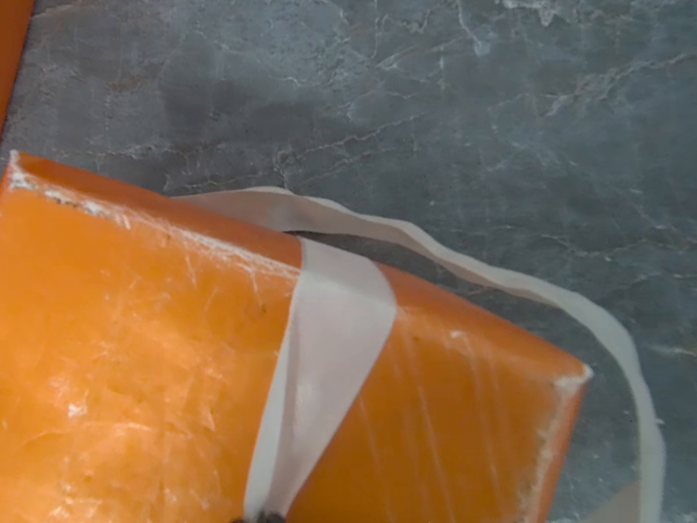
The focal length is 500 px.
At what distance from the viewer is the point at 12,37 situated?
0.171 metres

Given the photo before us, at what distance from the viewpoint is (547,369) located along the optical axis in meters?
0.103

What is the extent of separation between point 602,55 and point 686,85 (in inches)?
1.13

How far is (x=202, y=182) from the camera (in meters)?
0.180

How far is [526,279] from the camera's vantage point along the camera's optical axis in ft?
0.608

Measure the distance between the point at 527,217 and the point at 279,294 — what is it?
0.383 feet

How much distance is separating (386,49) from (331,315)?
4.93 inches

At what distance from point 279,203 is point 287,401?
0.097m

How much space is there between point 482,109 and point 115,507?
16.7cm

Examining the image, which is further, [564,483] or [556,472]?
[564,483]

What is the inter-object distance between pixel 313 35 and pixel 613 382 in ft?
0.505

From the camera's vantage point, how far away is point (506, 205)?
188mm

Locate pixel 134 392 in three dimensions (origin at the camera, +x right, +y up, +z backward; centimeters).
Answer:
(-4.4, -2.5, -9.5)

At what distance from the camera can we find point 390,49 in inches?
7.54

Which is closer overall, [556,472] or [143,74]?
[556,472]

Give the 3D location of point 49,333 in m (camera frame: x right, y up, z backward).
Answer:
(-0.064, -0.014, -0.095)

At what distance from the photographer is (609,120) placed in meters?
0.194

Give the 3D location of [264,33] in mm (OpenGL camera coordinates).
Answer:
(-34, 82, -189)

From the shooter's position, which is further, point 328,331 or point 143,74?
point 143,74

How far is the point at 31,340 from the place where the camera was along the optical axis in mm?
95

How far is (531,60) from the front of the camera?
19.5 cm
